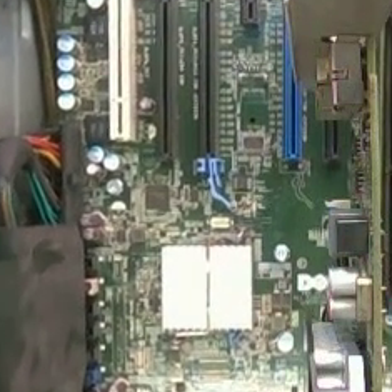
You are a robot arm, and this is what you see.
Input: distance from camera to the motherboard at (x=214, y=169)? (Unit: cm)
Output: 31.7
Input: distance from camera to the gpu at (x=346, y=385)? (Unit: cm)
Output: 13.2
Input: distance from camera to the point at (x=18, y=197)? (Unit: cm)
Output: 28.2
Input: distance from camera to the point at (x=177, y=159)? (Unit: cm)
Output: 33.3
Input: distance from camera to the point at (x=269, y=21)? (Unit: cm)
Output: 32.7
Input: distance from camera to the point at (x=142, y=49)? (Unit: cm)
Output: 33.6
